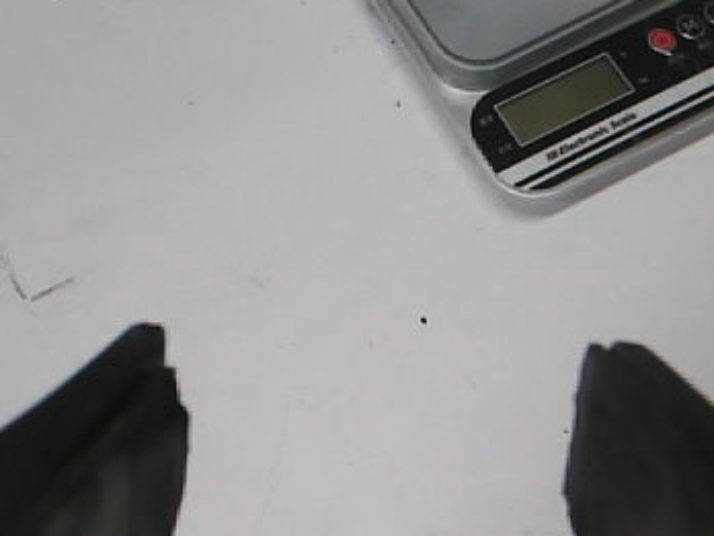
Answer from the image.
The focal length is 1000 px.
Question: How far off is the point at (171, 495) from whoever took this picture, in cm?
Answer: 11.9 cm.

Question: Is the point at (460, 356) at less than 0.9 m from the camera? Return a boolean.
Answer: True

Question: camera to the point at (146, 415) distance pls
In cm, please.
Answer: 10.8 cm.

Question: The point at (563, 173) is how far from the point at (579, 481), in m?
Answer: 0.276 m.

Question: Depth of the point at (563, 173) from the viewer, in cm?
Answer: 38.5 cm.

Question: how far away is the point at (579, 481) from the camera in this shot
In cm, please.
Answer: 12.0 cm.

